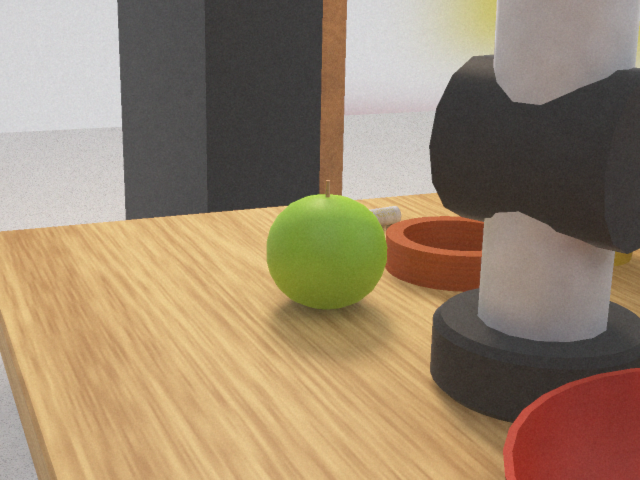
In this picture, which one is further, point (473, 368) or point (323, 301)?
point (323, 301)

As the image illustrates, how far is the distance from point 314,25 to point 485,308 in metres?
1.128

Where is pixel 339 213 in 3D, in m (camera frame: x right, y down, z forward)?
(0.011, -0.015, 0.560)

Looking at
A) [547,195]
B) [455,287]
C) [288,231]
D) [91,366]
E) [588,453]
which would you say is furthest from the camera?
[455,287]

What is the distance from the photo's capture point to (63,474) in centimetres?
39.5

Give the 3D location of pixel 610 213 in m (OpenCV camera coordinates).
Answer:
(0.124, -0.011, 0.411)

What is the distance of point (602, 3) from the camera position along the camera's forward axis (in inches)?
16.03

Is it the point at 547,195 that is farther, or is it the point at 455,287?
the point at 455,287

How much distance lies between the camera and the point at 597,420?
36.9 centimetres

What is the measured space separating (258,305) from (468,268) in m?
0.137

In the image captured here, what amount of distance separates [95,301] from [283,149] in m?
0.995

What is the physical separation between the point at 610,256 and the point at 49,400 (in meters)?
0.274

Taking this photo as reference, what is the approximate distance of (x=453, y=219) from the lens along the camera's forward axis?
2.303 feet

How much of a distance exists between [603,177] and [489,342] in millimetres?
97

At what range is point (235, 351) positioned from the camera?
20.54 inches

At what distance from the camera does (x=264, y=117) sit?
1538 mm

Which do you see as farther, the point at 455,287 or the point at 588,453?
the point at 455,287

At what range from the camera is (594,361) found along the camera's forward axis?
434 millimetres

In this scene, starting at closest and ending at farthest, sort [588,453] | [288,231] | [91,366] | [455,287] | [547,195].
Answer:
[588,453] → [547,195] → [91,366] → [288,231] → [455,287]

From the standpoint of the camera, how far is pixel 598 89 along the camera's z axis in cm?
41.2

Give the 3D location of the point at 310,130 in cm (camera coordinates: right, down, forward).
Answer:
(-1.6, -17.9, 157.7)

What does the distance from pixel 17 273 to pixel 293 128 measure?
3.144ft

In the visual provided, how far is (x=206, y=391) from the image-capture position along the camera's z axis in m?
0.473
